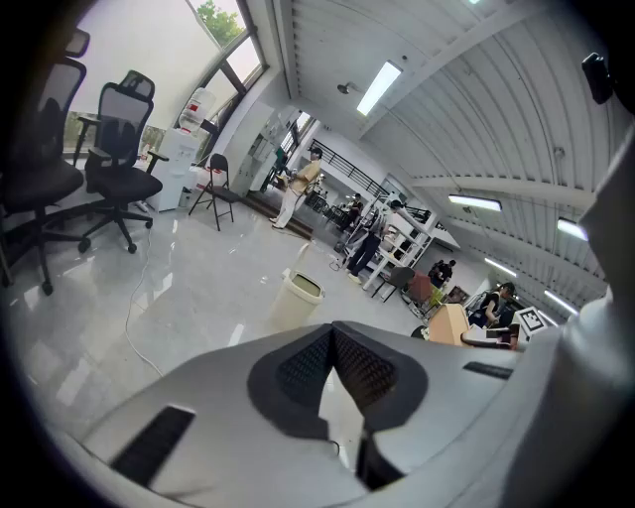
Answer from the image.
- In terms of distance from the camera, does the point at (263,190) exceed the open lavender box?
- I'd need a view that shows the open lavender box, and this one doesn't.
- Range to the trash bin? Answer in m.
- About 0.86 meters from the camera.
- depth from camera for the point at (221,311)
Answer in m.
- I'd say 0.81 meters.
